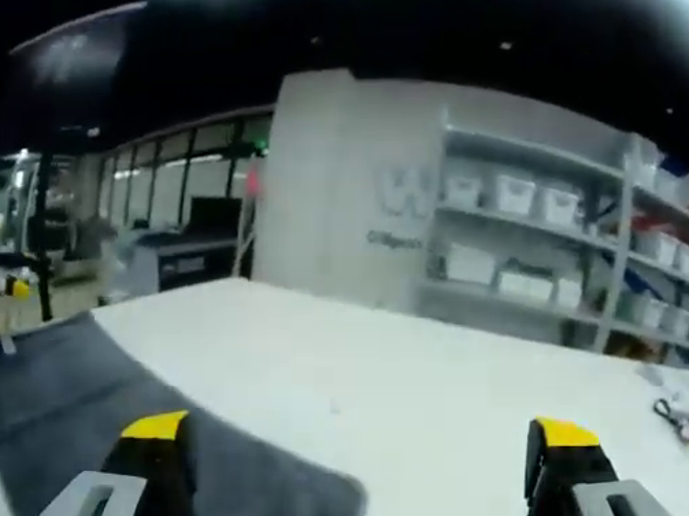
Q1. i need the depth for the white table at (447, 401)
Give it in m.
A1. Roughly 0.43 meters.

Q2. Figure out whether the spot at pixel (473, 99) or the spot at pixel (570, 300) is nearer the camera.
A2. The spot at pixel (570, 300).

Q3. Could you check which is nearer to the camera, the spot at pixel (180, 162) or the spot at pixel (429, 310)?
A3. The spot at pixel (429, 310).

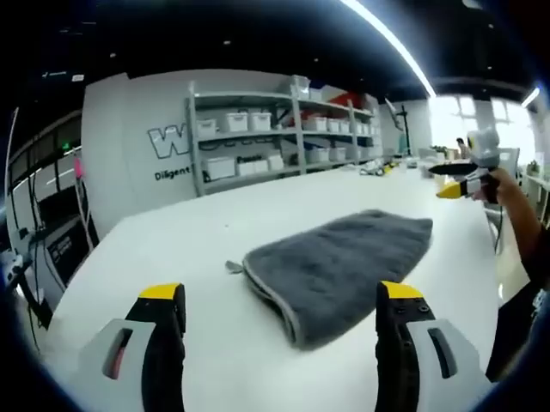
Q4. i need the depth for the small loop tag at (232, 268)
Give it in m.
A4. Roughly 0.29 meters.

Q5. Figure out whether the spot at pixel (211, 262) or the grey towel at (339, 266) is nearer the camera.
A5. The grey towel at (339, 266).

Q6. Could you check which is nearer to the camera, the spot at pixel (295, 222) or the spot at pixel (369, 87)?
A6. The spot at pixel (295, 222).

